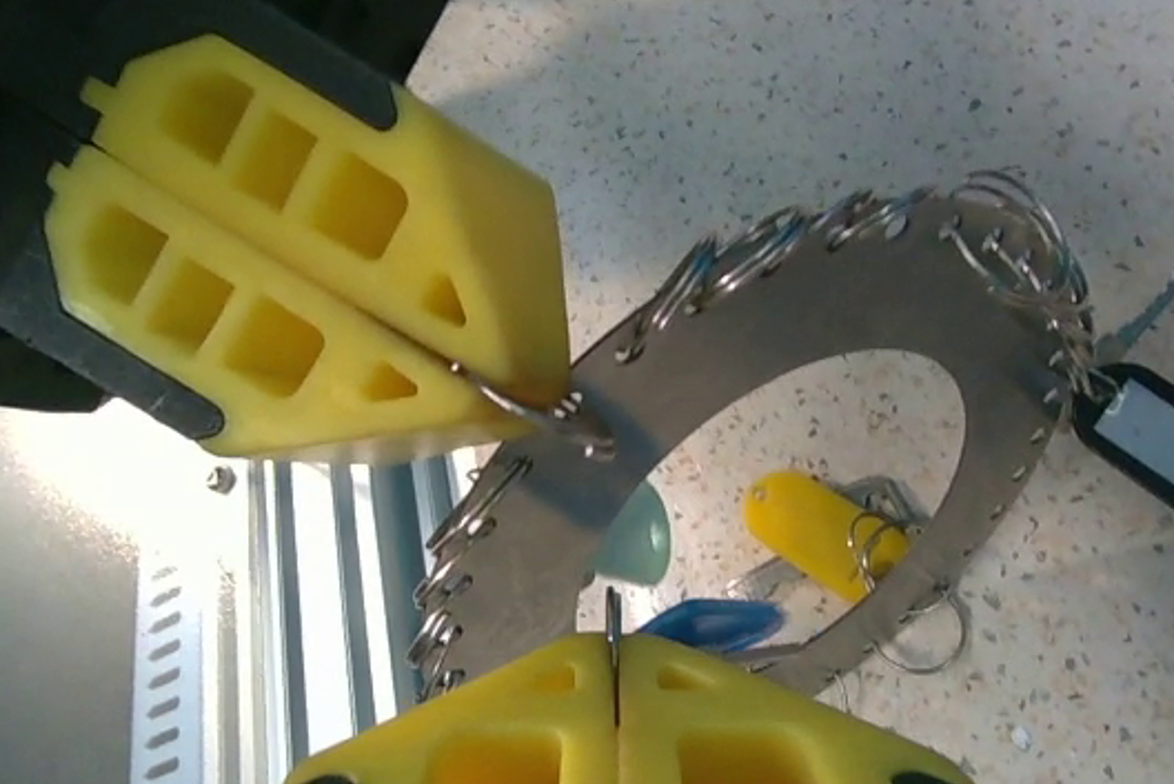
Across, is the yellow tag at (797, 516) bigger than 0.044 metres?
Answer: No.
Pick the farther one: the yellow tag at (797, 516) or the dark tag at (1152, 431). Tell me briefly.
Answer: the yellow tag
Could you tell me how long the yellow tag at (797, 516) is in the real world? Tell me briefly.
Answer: About 0.041 metres, I think.
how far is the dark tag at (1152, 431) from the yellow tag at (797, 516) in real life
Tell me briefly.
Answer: That's roughly 0.083 metres.
